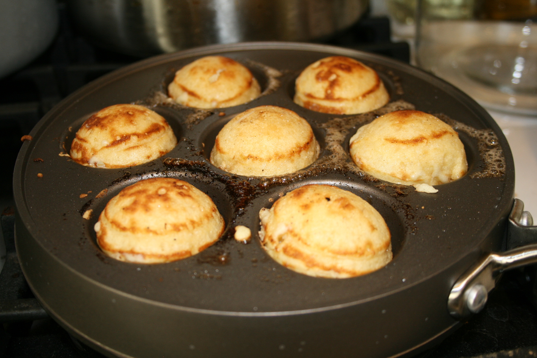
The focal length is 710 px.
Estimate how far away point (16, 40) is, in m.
0.410
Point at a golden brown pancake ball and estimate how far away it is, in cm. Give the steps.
Location: (326, 232)
Endpoints: (261, 220), (390, 245)
Apparent size = sqrt((390 - 261)**2 + (245 - 220)**2) = 131 px
Real size ~ 5.3 cm
Depth = focal length * real size / apparent size = 710 * 5.3 / 131 = 28.7 cm
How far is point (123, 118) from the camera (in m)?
0.345
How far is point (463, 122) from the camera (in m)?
0.357
